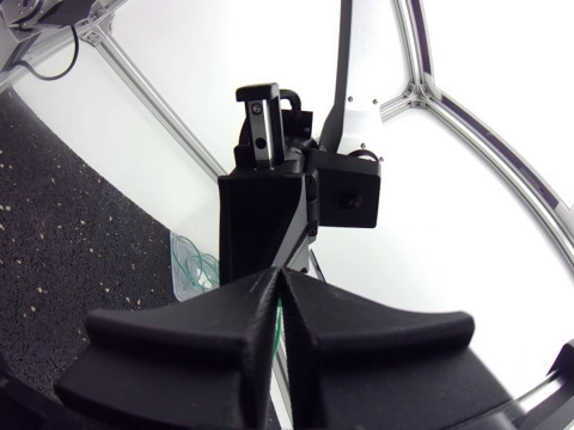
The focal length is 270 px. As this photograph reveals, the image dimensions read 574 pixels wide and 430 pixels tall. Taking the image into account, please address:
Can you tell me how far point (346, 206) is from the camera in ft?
0.61

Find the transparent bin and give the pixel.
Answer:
[189,265]

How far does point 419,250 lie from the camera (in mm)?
612

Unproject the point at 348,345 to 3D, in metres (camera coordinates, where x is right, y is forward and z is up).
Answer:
(0.009, 0.037, -0.020)

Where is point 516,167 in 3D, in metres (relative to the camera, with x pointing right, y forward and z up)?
(0.627, 0.539, 0.119)

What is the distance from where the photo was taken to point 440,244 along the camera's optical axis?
1.950ft

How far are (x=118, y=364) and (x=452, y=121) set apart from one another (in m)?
0.93

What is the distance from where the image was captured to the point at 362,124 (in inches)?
10.42

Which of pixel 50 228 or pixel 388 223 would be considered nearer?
pixel 50 228

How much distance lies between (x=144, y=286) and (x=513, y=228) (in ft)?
2.59

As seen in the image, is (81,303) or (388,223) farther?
(388,223)

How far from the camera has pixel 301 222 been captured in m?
0.15

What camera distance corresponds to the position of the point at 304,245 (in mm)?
165

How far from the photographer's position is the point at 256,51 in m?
0.61

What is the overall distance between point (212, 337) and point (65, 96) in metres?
0.48

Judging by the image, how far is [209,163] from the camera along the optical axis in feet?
2.60

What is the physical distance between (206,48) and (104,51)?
258 millimetres

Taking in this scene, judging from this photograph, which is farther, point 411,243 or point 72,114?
point 411,243
